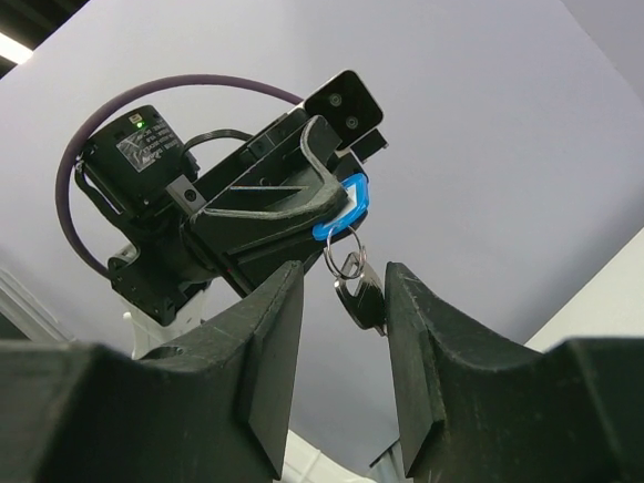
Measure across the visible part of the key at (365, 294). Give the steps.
Real size ~ 1.4 cm
Endpoints: (344, 307), (382, 285)
Apparent size = sqrt((382 - 344)**2 + (307 - 285)**2) = 44 px
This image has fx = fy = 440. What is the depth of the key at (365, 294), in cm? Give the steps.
Depth = focal length * real size / apparent size = 440 * 1.4 / 44 = 14.0 cm
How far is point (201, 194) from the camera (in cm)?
22.1
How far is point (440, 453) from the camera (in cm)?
7.1
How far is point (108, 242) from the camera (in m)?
0.710
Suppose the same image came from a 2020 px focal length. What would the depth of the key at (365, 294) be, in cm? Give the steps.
Depth = focal length * real size / apparent size = 2020 * 1.4 / 44 = 64.3 cm
